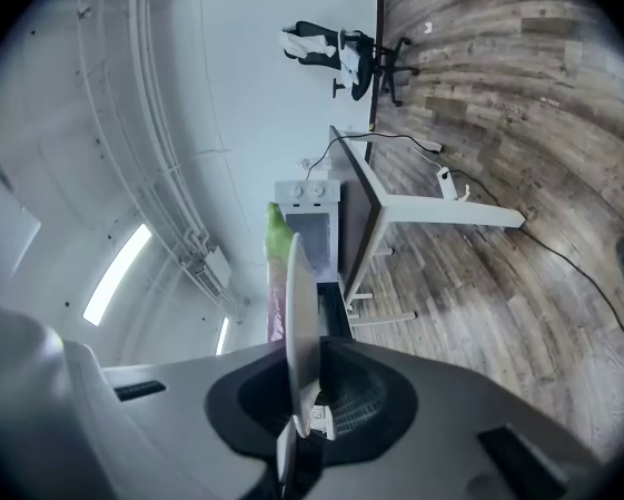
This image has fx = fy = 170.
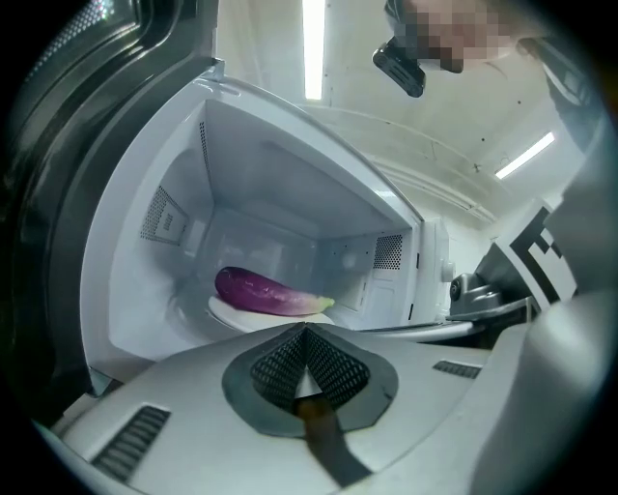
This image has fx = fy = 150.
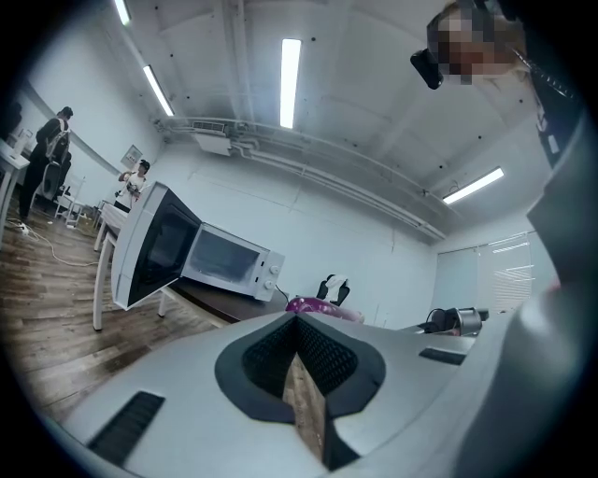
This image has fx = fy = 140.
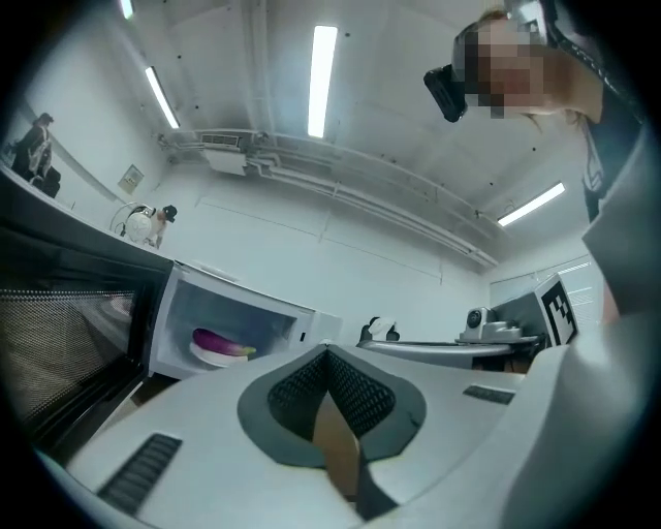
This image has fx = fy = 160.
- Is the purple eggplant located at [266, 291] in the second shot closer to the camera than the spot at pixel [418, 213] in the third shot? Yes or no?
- yes
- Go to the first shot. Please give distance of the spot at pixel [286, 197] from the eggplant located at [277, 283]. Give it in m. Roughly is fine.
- 0.5 m
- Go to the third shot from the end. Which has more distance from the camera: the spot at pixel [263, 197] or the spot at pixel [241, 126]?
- the spot at pixel [263, 197]
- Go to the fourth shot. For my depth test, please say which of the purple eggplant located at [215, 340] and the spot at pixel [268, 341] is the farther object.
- the spot at pixel [268, 341]
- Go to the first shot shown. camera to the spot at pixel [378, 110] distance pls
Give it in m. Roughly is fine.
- 1.7 m
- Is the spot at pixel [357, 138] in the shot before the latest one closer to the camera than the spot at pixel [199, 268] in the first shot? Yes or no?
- yes
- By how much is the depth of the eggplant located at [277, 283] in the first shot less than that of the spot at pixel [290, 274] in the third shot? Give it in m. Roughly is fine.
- 2.4 m
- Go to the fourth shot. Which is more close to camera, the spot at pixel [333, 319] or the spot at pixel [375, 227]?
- the spot at pixel [333, 319]
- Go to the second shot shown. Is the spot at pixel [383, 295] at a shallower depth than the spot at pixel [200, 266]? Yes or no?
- yes
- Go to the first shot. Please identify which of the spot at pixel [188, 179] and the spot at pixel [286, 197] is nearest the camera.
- the spot at pixel [286, 197]
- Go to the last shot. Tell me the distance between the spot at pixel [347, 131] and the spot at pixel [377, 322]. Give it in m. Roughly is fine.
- 3.0 m
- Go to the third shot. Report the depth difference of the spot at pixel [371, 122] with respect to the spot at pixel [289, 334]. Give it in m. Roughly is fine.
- 1.9 m
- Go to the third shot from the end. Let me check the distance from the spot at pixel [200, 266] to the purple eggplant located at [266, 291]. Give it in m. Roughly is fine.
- 0.2 m
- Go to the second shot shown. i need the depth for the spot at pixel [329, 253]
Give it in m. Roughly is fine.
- 0.3 m
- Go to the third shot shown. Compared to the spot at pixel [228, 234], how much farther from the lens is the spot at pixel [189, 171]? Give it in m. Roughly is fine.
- 2.2 m
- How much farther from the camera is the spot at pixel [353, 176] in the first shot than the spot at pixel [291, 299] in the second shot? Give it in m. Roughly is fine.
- 0.3 m
